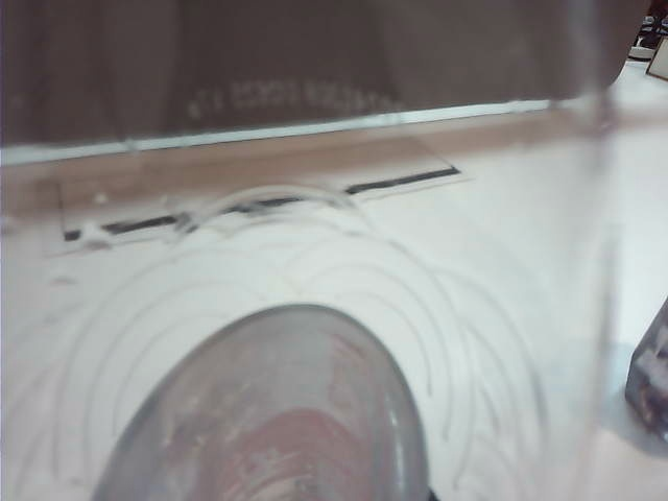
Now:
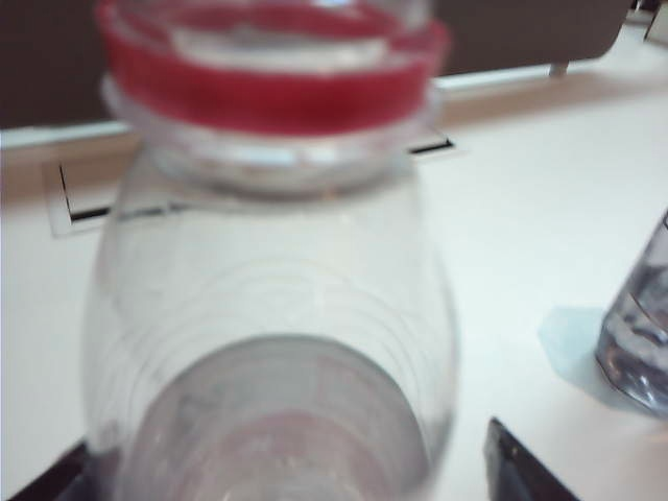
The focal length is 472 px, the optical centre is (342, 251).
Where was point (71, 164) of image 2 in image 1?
[68, 183]
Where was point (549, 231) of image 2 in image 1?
[566, 261]
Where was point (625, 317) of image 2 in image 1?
[658, 354]
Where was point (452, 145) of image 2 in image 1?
[458, 172]
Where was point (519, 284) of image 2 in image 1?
[538, 316]
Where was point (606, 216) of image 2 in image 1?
[624, 247]
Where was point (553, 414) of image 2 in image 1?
[585, 461]
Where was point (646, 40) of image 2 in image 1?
[648, 74]
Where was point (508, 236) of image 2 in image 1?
[524, 265]
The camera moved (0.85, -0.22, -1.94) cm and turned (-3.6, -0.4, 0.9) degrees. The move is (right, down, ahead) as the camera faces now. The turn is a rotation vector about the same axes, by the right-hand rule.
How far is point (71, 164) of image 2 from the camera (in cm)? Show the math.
Match in image 1: (68, 183)
Lens distortion: small
Corrected for the turn = (68, 183) rotated by (3.6, 0.4, -0.9) degrees = (68, 157)
Shift in y = 157 - 164 = -7 px, too small to triangulate
Depth by eye: about 42.8 cm
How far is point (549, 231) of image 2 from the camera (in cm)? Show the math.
Match in image 1: (566, 261)
Lens distortion: small
Corrected for the turn = (566, 261) rotated by (3.6, 0.4, -0.9) degrees = (570, 228)
Shift in x = 570 - 549 = 21 px
Pixels from centre = 570 - 342 = 228 px
Depth = (focal length * move right - pixels from centre * move ahead) / shift = (472 * 0.85 - 228 * (-1.94)) / 21 = (401.2 - (-442.32)) / 21 = 843.52 / 21 = 40.2 cm
